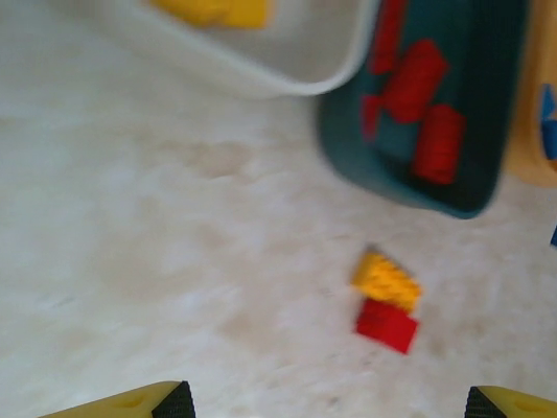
> how wide would u say the red lego seen at (383, 323) is
No need to be exact.
roughly 31 mm
> Teleop here, how wide is the yellow lego seen at (378, 279) so I can set the jaws? No need to be exact.
roughly 32 mm
> What is the depth value of the red lego seen at (383, 323)? No need to be exact.
roughly 331 mm
> Of the blue lego seen at (555, 133) and the yellow lego seen at (378, 279), which one is farther from the camera?
the blue lego
